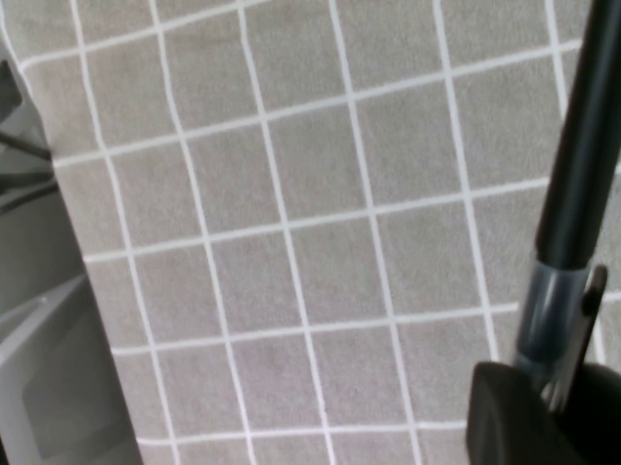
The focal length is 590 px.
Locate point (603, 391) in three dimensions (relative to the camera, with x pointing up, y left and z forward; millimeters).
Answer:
(-28, -51, 104)

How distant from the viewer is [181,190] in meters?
0.26

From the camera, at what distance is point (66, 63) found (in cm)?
25.9

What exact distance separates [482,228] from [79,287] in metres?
0.32

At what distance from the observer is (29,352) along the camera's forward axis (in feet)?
1.14

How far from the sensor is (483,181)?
0.734 ft

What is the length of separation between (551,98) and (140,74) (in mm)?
162

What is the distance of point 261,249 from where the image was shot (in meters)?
0.25

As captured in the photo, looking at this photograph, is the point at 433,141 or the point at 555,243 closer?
the point at 555,243

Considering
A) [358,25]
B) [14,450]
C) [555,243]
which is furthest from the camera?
[14,450]

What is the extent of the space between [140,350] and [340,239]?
0.11 metres

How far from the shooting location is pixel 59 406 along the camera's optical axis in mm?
372

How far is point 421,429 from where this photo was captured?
24.7 centimetres

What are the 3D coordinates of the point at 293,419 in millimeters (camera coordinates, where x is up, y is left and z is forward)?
(-83, 7, 261)

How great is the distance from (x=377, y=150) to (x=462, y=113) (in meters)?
0.03

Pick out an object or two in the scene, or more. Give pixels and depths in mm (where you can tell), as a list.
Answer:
- black barrel (588,134): 114 mm
- clear pen cap (553,315)

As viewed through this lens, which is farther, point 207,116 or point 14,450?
point 14,450

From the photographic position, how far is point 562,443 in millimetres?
84
